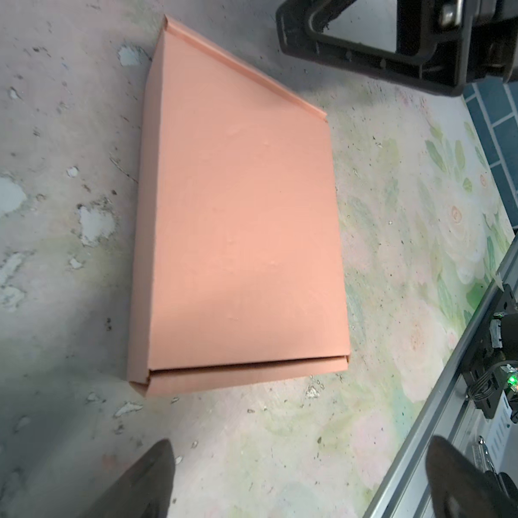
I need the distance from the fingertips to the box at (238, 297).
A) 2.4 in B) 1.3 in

A

